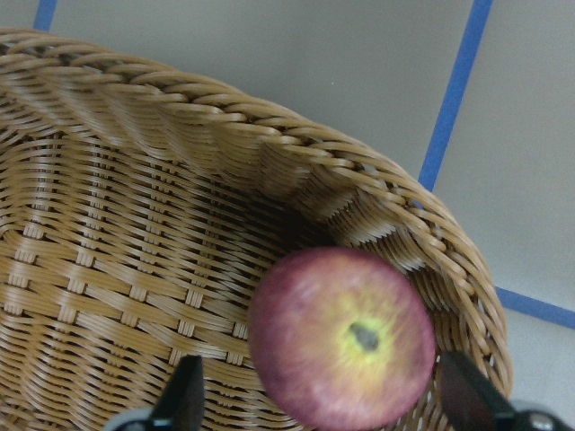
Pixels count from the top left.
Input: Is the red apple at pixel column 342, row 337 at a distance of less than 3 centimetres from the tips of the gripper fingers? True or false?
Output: True
